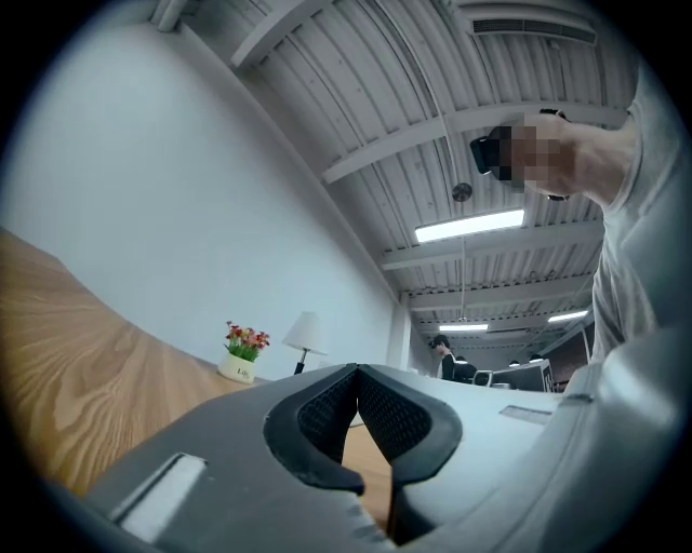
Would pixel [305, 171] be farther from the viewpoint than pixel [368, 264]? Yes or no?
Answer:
No
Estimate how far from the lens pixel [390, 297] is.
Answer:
305 centimeters
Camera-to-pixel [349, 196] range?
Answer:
209 centimeters
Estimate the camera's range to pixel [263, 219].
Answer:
119 centimeters
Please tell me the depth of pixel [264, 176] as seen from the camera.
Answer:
120 centimeters
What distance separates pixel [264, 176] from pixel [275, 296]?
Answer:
105 centimeters
